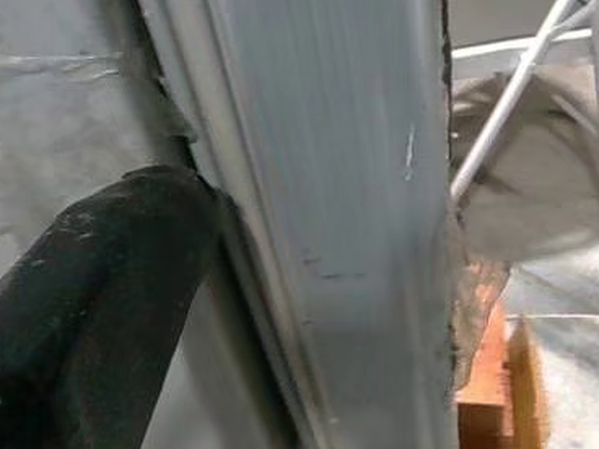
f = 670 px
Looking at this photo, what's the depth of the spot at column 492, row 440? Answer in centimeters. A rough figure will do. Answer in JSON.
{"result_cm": 77}
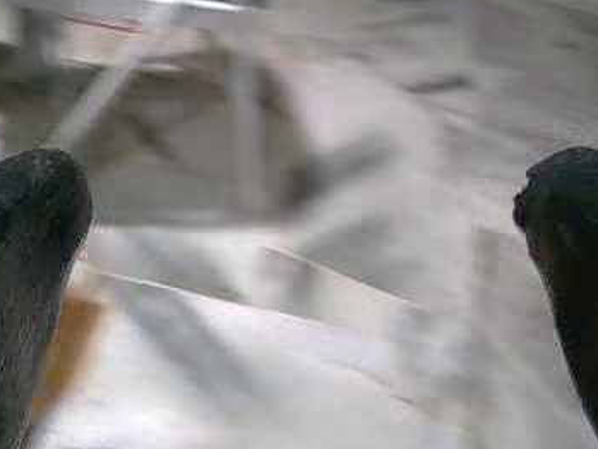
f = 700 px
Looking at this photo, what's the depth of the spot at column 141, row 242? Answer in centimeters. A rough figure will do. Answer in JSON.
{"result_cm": 112}
